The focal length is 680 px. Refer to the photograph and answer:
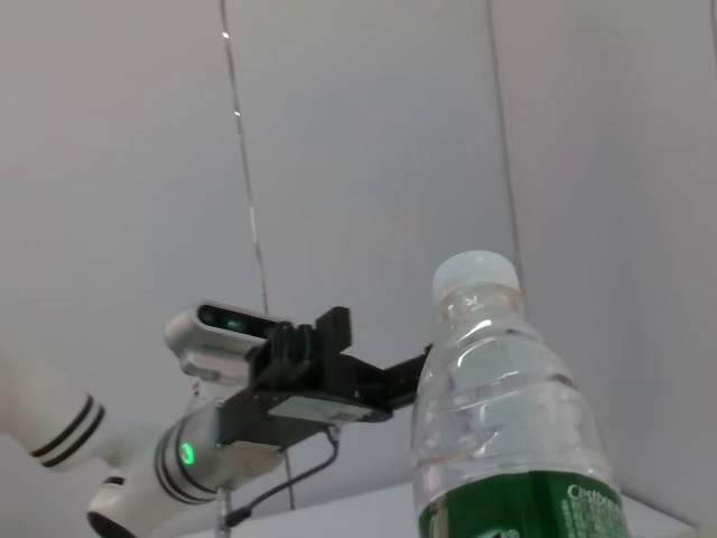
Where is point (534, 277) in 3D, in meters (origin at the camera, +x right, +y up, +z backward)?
(0.230, -0.009, -0.928)

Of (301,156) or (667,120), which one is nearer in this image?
(667,120)

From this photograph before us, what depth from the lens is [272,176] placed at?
865 mm

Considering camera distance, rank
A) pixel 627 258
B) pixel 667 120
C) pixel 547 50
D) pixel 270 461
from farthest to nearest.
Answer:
pixel 547 50 → pixel 627 258 → pixel 667 120 → pixel 270 461

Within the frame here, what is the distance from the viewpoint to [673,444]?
69.9cm

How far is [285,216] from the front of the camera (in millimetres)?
869

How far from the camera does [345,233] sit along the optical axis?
893mm

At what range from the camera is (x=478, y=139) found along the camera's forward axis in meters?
0.950

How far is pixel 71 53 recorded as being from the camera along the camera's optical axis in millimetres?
790

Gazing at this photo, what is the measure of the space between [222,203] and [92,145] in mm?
161

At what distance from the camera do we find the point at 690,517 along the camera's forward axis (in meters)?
0.689

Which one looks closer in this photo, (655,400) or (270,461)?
(270,461)

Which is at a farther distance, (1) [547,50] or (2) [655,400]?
(1) [547,50]

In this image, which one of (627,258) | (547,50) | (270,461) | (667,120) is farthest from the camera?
(547,50)

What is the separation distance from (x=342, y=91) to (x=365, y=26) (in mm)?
94

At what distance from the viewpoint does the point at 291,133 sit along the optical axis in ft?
2.861

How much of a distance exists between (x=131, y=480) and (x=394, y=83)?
627 mm

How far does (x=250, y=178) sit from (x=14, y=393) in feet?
1.501

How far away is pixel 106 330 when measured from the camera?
2.645 feet

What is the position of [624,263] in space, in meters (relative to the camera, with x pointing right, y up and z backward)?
(0.279, 0.007, -0.737)

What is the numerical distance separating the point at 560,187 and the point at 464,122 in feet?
0.588

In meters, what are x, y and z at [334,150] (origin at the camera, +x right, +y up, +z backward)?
(-0.042, 0.157, -0.889)

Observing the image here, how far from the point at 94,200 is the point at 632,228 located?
0.604 meters
